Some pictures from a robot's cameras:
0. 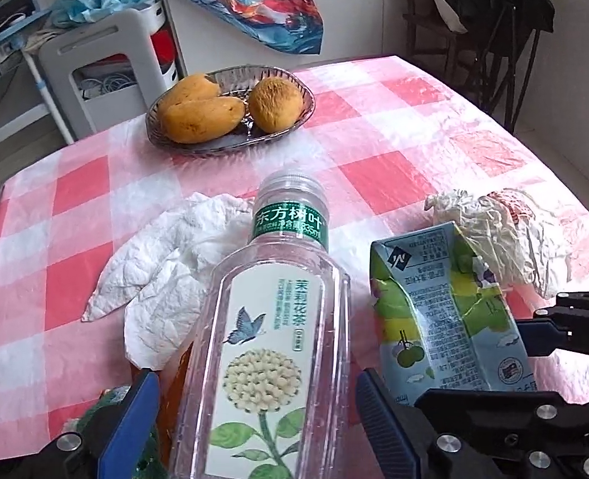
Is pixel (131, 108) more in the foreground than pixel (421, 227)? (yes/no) No
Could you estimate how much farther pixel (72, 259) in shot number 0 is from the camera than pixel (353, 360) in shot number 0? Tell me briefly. That's about 4.6 centimeters.
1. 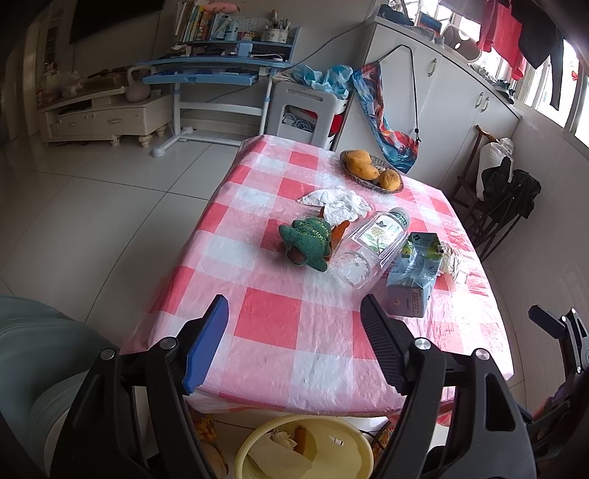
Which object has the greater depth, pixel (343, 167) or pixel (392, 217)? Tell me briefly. Pixel (343, 167) is the farther one.
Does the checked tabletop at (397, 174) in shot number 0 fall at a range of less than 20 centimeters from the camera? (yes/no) No
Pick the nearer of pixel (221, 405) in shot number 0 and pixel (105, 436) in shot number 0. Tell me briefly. The nearer one is pixel (105, 436) in shot number 0.
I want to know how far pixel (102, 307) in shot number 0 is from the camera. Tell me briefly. That's 17.7 centimeters.
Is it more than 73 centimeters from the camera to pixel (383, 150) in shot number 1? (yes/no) Yes
